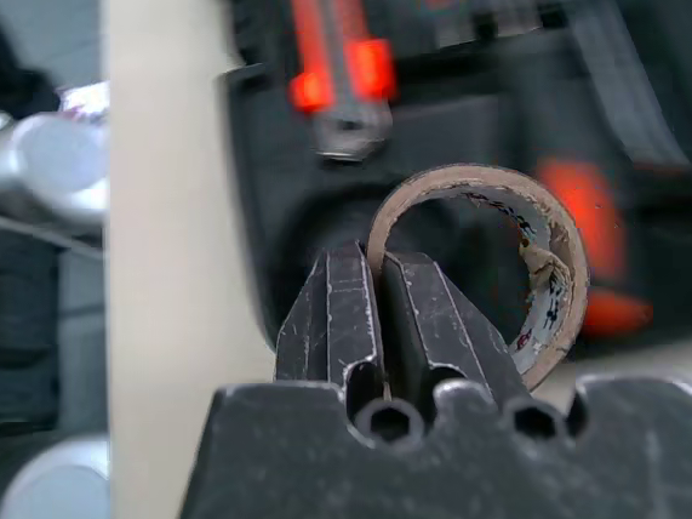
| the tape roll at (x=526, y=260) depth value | 12 centimeters. |
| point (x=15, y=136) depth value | 35 centimeters. |
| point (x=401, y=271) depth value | 8 centimeters. |
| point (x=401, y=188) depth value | 10 centimeters. |
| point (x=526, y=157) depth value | 14 centimeters. |
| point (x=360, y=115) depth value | 15 centimeters. |
